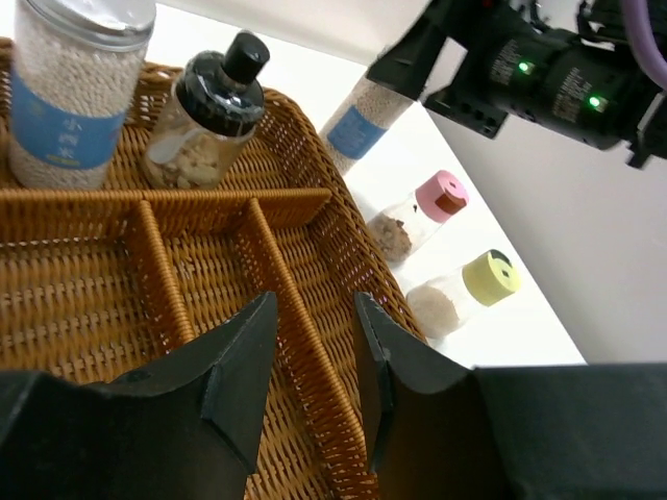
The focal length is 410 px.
If I'm looking through this camera, how far away is the surface at column 162, row 261?
248 millimetres

How far would I have to move to get from the surface at column 528, row 32 to the surface at column 162, row 261 in a straight line?
300 millimetres

Note to self: check how much farther the surface at column 169, row 291 is from the camera than the surface at column 543, row 433.
212 millimetres

